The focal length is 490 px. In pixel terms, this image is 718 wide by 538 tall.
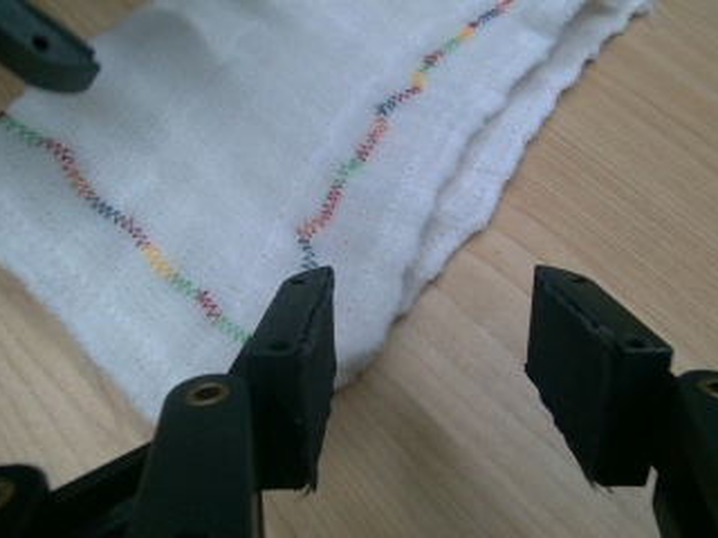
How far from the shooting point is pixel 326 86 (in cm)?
17.2

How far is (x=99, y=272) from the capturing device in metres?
0.144

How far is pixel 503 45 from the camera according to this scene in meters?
0.194

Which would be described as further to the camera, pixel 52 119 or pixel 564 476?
pixel 52 119

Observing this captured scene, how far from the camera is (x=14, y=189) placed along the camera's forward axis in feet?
0.497

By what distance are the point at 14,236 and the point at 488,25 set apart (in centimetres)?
18.4

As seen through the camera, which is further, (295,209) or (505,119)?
(505,119)

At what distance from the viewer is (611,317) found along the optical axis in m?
0.074

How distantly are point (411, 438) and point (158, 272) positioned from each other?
0.086m

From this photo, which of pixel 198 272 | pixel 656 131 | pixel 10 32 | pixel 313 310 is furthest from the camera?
pixel 656 131

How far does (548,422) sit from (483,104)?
0.117 meters

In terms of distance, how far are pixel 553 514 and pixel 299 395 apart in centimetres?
9.5

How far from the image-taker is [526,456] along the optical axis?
132 mm

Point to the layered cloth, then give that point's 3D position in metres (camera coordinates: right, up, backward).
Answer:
(209, 146), at (-0.047, 0.039, -0.159)

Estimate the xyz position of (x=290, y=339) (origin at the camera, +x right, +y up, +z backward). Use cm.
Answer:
(-1.0, -1.0, -7.3)

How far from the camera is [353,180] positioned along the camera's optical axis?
15.9 centimetres

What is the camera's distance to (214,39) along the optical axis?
17.4 cm

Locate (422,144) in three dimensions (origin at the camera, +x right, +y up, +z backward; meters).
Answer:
(0.023, 0.044, -0.169)
